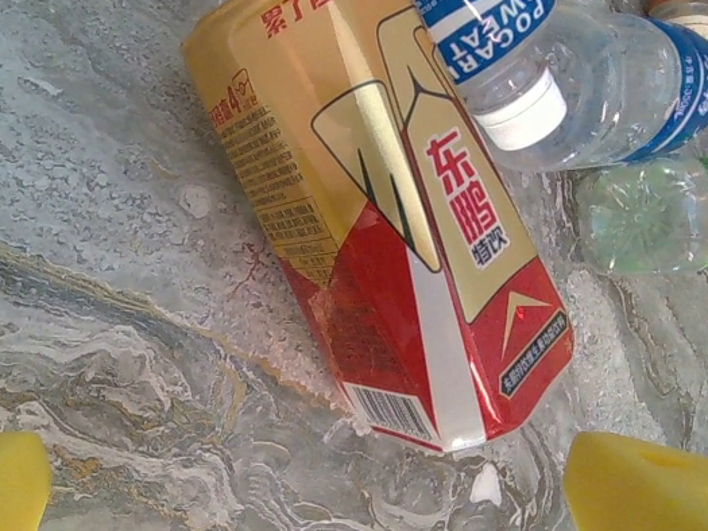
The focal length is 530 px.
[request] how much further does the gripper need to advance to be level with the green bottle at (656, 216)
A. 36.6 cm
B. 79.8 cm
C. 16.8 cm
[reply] C. 16.8 cm
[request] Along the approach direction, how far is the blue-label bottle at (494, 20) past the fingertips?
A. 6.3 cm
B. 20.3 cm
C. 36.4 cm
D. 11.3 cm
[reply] D. 11.3 cm
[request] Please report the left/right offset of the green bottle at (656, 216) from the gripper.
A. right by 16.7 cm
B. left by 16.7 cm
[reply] A. right by 16.7 cm
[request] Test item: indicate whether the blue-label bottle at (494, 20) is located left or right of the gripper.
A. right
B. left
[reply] A. right
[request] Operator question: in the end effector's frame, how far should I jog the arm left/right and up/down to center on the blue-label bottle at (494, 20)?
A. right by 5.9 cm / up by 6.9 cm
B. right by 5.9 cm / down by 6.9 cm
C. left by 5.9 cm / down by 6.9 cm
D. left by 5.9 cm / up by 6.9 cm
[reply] A. right by 5.9 cm / up by 6.9 cm
